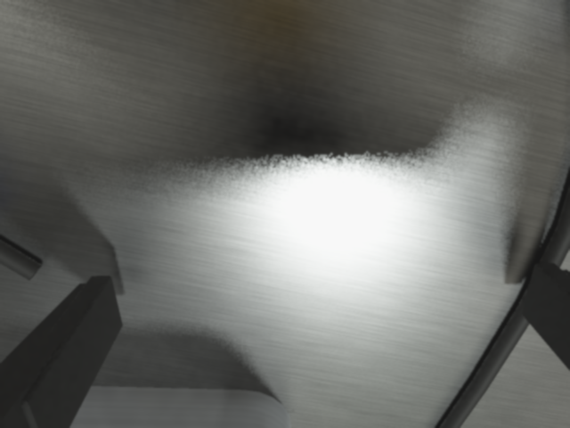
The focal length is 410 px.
Find the left/right offset of pixel <567, 38> relative to the tips of the gripper.

right by 2.1 inches

Find the left/right offset of pixel <419, 52> relative to the tips of the gripper.

right by 0.8 inches

Find the left/right offset of pixel <225, 154> relative to the tips of the gripper.

left by 1.0 inches

how far in front of the tool tip is pixel <567, 38>, along the approach

0.3 inches

In the wrist camera, up or down from the end effector centerline, how far is pixel <225, 154>?

up by 1.4 inches

From the camera, how far is pixel <225, 154>?

4.0 inches

